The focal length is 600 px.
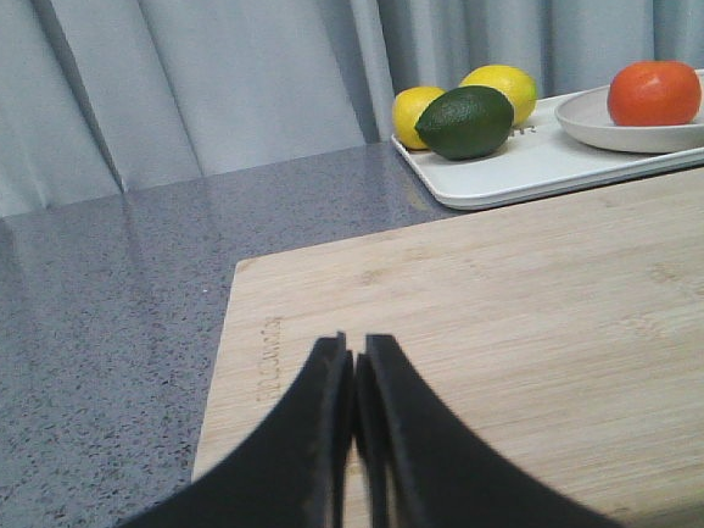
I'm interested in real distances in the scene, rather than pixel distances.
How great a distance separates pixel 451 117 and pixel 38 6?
423 mm

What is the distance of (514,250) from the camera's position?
325mm

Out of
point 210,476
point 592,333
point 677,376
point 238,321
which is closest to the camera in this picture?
point 210,476

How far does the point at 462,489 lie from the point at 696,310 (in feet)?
0.72

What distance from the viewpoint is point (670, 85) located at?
471 mm

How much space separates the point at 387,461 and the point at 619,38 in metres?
0.73

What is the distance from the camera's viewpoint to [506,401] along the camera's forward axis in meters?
0.22

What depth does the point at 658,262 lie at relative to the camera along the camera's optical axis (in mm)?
287

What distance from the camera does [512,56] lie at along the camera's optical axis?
68.0cm

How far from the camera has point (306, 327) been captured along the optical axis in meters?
0.29

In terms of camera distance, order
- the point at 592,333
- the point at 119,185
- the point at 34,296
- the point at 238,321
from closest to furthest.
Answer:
the point at 592,333, the point at 238,321, the point at 34,296, the point at 119,185

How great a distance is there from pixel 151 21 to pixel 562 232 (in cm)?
48.1

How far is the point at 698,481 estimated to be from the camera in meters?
0.17

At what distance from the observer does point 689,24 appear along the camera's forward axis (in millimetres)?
681

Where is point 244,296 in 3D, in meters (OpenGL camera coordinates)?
(-0.059, -0.018, -0.331)

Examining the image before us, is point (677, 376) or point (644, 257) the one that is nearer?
point (677, 376)

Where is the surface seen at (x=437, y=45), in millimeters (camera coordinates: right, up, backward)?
(98, 248, -671)

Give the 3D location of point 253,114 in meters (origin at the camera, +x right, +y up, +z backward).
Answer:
(-0.109, 0.166, -0.656)

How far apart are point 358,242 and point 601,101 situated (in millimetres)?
354

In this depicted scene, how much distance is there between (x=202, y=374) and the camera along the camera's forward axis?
0.30 metres

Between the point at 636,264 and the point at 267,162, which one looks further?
the point at 267,162

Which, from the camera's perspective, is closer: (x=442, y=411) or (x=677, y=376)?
(x=442, y=411)

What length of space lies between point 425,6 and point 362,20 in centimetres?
7.3
